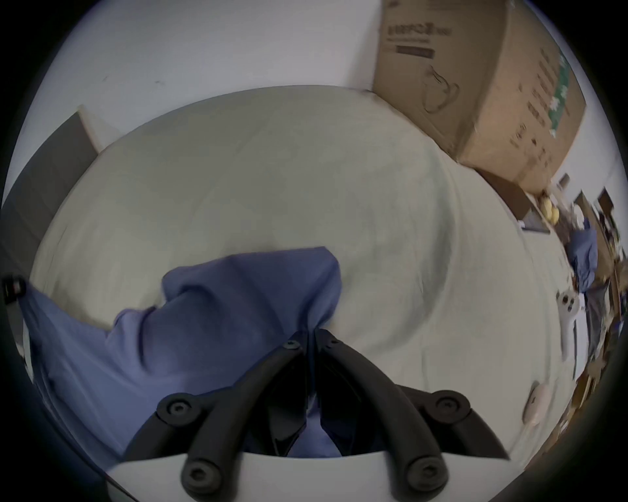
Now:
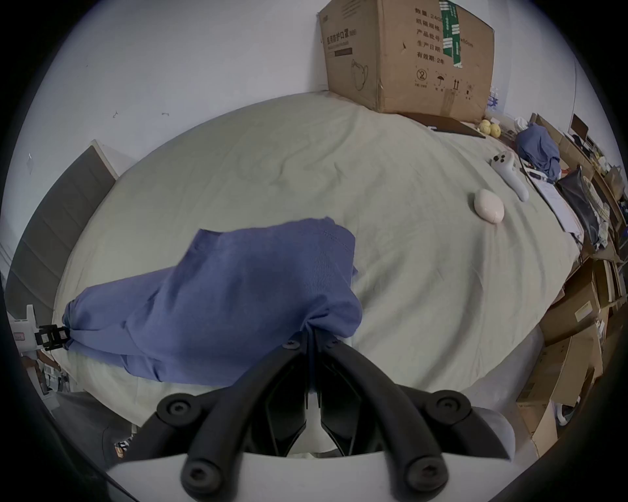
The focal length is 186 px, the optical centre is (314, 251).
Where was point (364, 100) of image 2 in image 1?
[434, 131]
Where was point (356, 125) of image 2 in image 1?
[445, 198]
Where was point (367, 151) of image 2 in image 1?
[473, 308]
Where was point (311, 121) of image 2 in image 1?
[368, 156]
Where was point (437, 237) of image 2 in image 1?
out of view
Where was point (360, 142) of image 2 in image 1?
[463, 273]
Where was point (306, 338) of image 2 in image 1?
on the gripper
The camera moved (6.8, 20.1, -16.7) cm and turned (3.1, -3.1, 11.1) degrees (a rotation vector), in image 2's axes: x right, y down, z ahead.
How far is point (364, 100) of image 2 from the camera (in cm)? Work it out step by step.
Same point in image 1: (434, 131)
Lens distortion: too large to triangulate
Depth ≈ 47.9 cm
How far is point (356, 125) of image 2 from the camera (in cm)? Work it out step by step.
Same point in image 1: (445, 198)
Lens distortion: too large to triangulate
Depth ≈ 35.7 cm
